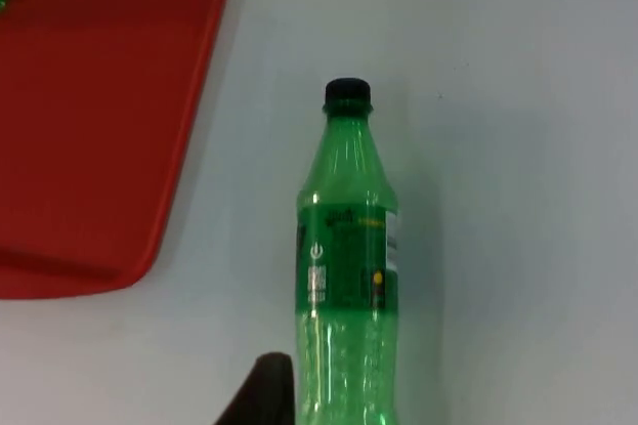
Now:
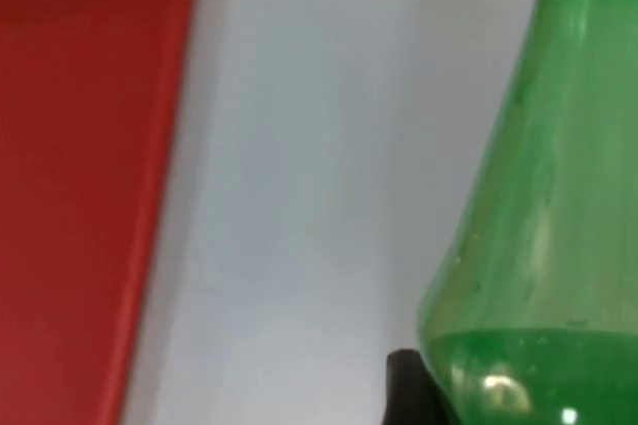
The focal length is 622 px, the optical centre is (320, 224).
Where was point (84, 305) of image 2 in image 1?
[137, 185]
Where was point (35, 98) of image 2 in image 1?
[114, 62]
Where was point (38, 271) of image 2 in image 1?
[110, 164]
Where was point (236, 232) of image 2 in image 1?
[233, 144]
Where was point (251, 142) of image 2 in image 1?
[245, 91]
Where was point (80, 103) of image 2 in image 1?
[142, 65]
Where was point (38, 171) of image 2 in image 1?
[113, 105]
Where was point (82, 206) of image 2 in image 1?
[140, 126]
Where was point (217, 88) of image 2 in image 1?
[226, 59]
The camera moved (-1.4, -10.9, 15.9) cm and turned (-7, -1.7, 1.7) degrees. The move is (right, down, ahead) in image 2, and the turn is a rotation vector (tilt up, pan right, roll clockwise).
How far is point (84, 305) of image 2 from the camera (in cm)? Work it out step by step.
In image 1: (137, 185)
Lens distortion: small
Without the rotation = (137, 185) rotated by (7, 1.7, -1.7) degrees = (152, 114)
Parallax in y = 114 - 305 = -191 px
Pixels from centre = 114 - 224 = -110 px
Depth = (focal length * move down - pixels from centre * move ahead) / parallax = (622 * (-10.9) - (-110) * 15.9) / (-191) = (-6779.8 - (-1749)) / (-191) = -5030.8 / (-191) = 26.3 cm
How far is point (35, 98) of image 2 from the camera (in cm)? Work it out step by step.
In image 1: (114, 62)
Lens distortion: small
Without the rotation = (114, 62) rotated by (7, 1.7, -1.7) degrees = (121, -14)
Parallax in y = -14 - 98 = -112 px
Pixels from centre = -14 - 224 = -238 px
Depth = (focal length * move down - pixels from centre * move ahead) / parallax = (622 * (-10.9) - (-238) * 15.9) / (-112) = (-6779.8 - (-3784.2)) / (-112) = -2995.6 / (-112) = 26.7 cm
